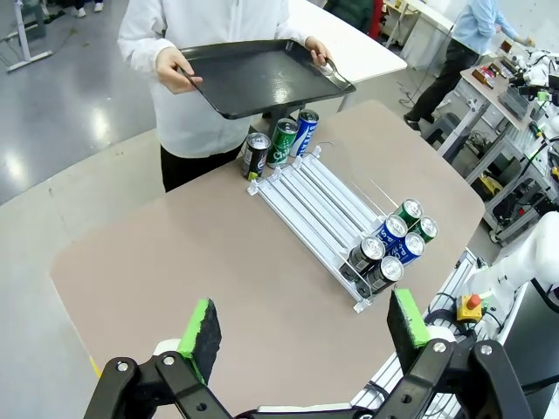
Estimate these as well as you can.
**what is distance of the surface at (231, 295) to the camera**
Approximately 60.2 centimeters

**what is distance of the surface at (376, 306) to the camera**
Approximately 66.5 centimeters

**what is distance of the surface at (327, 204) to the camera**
Approximately 77.3 centimeters

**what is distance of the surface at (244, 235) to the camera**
Approximately 67.8 centimeters

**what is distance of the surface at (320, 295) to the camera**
Approximately 64.7 centimeters

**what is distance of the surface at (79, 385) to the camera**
Approximately 107.3 centimeters

